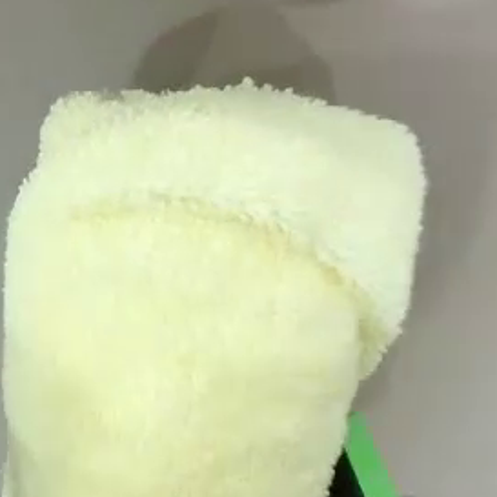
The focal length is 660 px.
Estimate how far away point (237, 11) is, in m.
0.153
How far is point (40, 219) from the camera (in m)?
0.102
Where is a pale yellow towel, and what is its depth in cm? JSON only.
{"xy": [201, 348], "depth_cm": 10.2}
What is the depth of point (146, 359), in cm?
10.3
